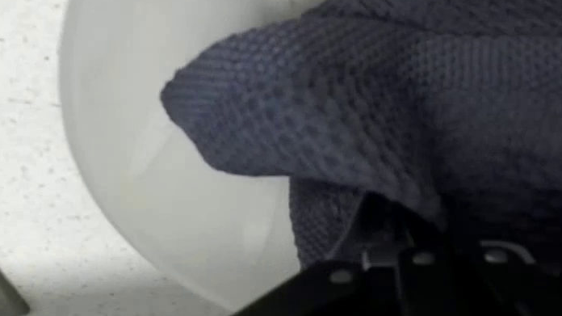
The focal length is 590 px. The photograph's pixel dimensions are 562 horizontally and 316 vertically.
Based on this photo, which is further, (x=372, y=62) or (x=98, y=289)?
(x=98, y=289)

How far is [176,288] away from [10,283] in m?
0.094

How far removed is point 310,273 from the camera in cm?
12.0

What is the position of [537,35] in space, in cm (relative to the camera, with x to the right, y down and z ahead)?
(6.3, -3.0, 14.1)

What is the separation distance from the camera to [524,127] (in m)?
0.145

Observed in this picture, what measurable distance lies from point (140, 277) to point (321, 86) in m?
0.239

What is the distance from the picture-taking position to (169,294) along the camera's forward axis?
0.358 meters

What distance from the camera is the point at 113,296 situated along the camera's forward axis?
1.174 ft

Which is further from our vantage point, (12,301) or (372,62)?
(12,301)

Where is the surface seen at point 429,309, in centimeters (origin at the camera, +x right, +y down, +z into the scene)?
(2.5, 2.6, 9.7)

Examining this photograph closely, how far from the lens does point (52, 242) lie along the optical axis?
0.321m

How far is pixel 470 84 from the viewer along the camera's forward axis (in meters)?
0.148

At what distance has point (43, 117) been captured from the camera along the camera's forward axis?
26.0 cm

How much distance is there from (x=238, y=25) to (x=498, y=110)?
0.356 ft

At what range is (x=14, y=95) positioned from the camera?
9.92 inches

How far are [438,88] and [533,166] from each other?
3.1 cm
